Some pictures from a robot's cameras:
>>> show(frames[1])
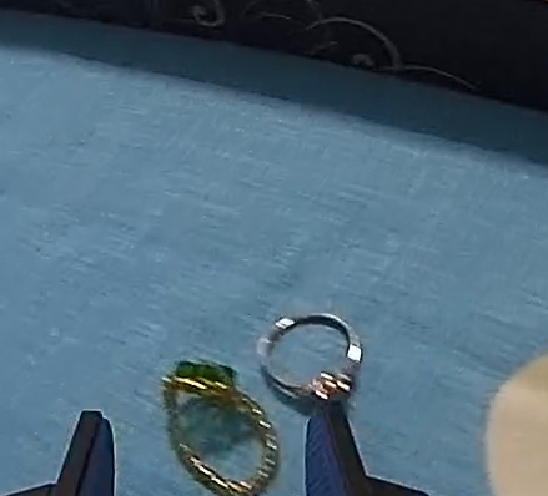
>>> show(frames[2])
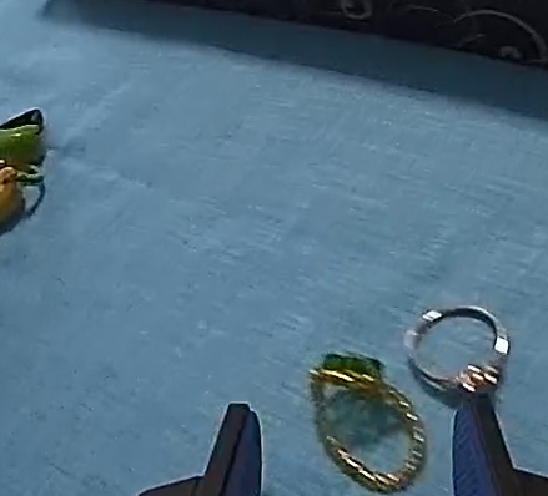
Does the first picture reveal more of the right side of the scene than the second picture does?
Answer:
Yes.
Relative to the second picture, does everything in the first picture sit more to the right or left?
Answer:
Left.
